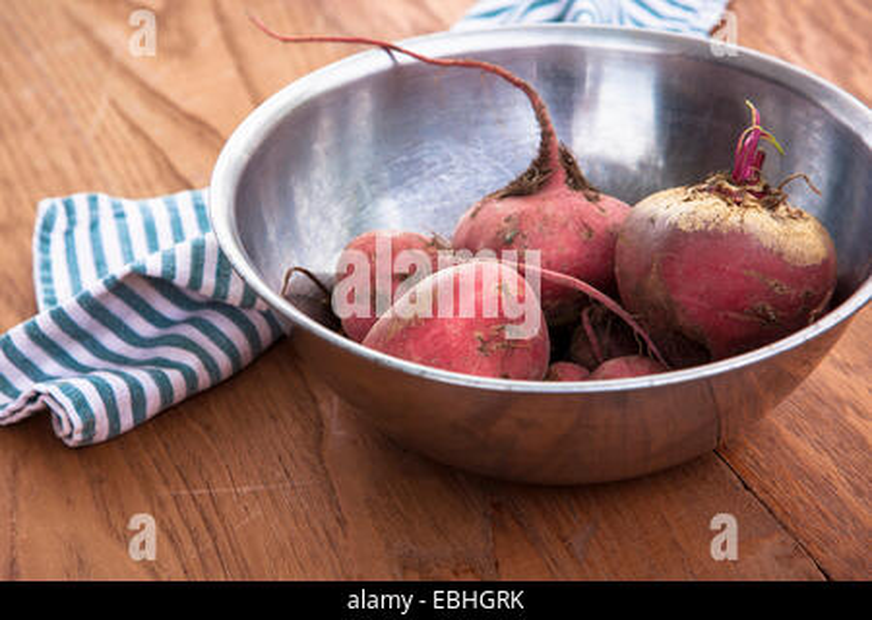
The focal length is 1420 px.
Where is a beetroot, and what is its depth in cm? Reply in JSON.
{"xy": [531, 200], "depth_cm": 57.5}
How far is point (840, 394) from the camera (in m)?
0.57
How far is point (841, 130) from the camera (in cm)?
57.5
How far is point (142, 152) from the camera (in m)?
0.73
